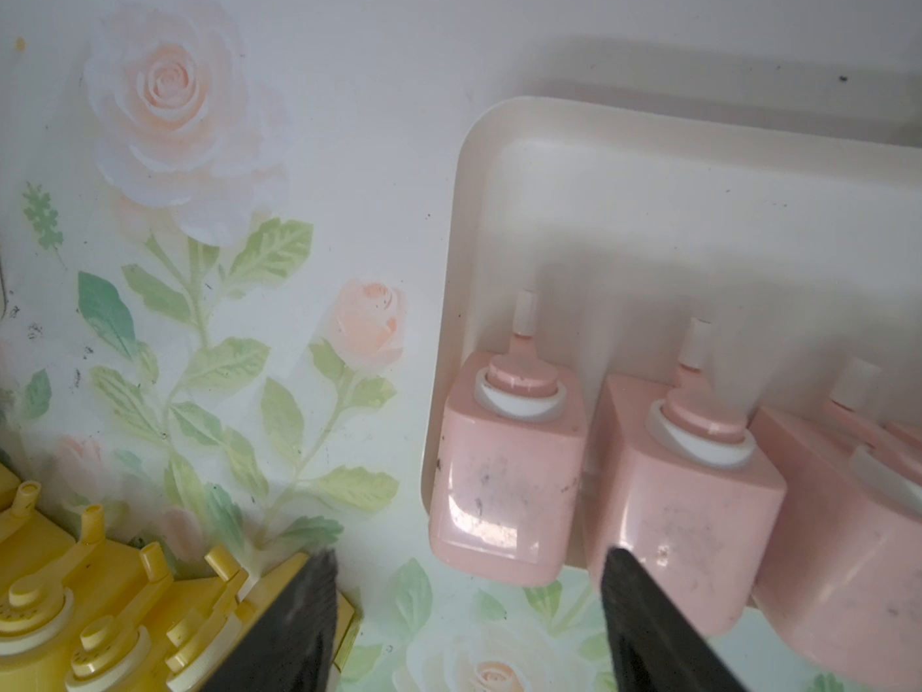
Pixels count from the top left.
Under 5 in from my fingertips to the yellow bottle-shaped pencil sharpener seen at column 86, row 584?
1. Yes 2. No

2.

